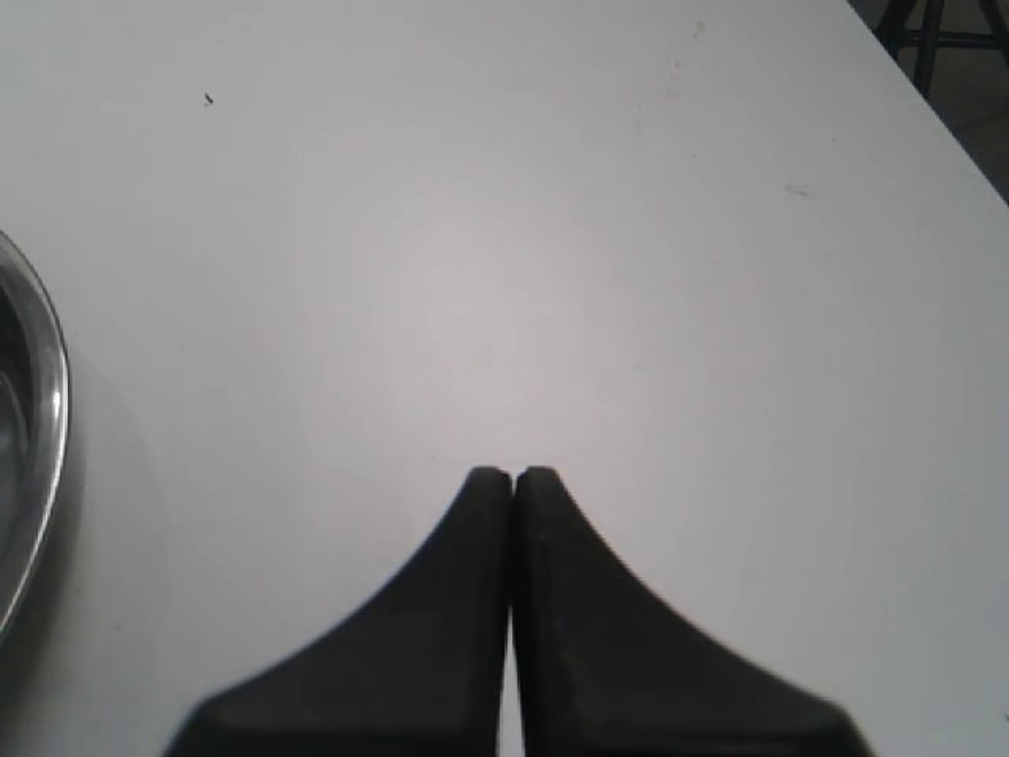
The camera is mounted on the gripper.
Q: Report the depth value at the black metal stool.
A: Approximately 109.2 cm.
